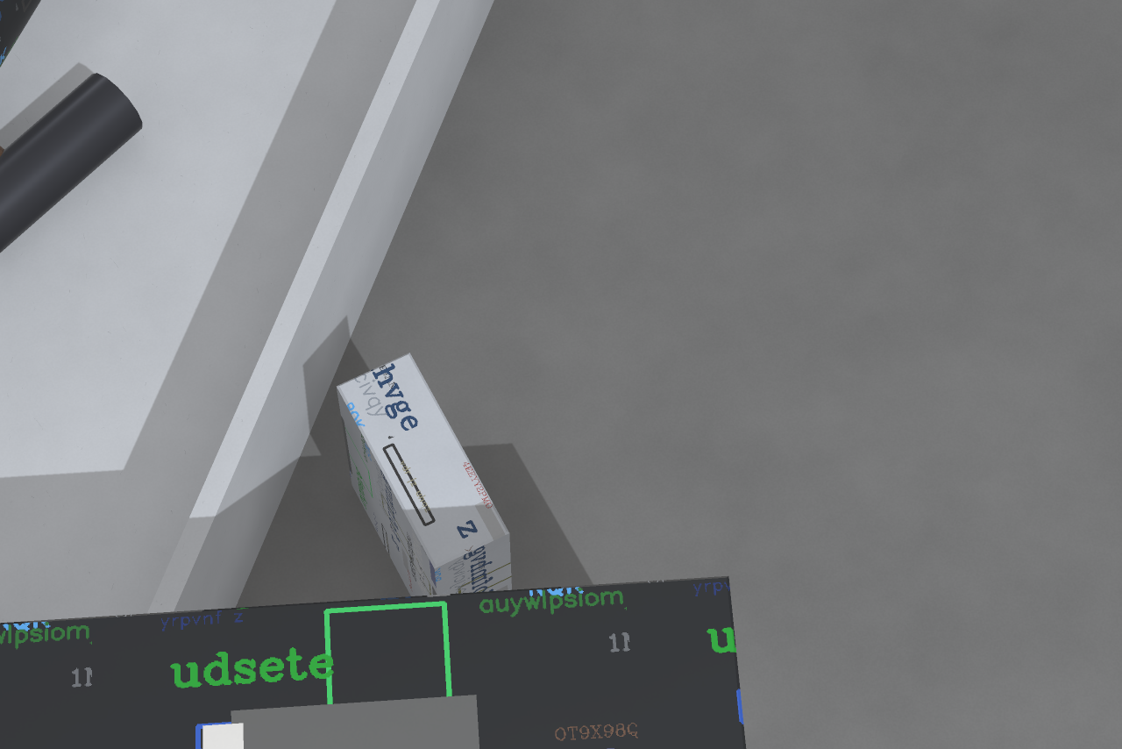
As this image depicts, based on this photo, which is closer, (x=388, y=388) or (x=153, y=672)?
(x=153, y=672)

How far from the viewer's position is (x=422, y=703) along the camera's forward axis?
0.829 meters

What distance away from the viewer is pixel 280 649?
836 millimetres

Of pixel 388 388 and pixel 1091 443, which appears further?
pixel 1091 443

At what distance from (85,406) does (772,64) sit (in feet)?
0.946

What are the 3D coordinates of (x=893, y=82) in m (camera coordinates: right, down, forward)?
(0.125, -0.110, 1.125)

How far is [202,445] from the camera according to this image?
105.6cm

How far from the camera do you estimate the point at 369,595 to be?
1.034 meters

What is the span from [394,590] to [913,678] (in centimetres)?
18.1

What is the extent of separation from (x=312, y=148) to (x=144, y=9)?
0.090 metres

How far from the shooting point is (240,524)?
1003 mm

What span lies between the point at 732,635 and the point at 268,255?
318 mm

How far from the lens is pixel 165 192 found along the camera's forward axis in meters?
1.101

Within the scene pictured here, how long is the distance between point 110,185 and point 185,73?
54mm

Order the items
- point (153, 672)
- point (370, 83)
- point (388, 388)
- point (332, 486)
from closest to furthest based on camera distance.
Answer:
point (153, 672), point (388, 388), point (332, 486), point (370, 83)

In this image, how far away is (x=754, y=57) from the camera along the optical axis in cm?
113.0

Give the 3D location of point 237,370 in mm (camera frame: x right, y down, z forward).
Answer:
(-116, -1, 1069)

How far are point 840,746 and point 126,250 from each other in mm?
316

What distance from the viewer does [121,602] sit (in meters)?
1.030

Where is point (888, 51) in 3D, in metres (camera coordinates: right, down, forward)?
(0.124, -0.122, 1.131)

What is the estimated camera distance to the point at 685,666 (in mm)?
833

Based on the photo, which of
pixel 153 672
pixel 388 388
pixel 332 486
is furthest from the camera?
pixel 332 486

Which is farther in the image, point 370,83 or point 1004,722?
point 370,83
